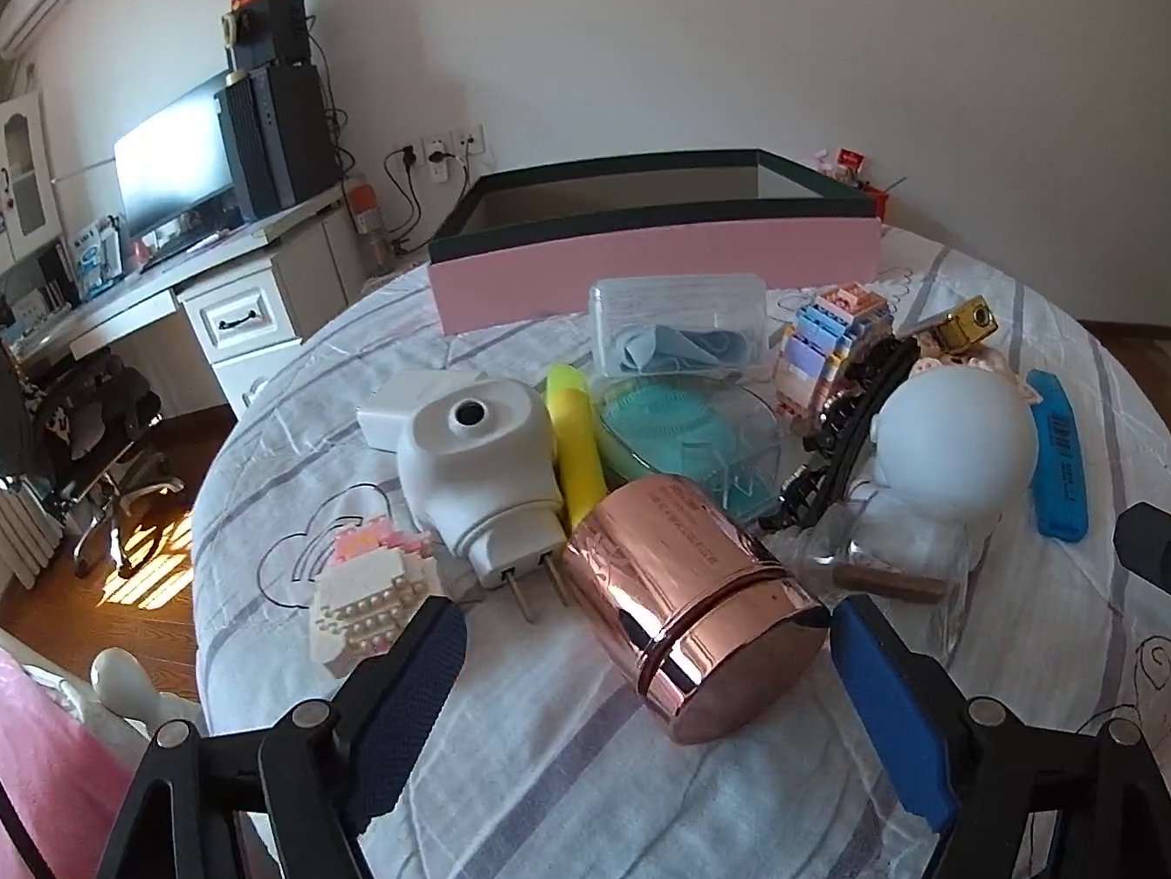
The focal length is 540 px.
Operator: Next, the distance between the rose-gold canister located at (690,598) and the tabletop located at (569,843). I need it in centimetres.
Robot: 6.4 cm
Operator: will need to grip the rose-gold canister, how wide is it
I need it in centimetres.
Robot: 4.0 cm
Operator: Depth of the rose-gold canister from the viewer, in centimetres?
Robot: 10.3 cm
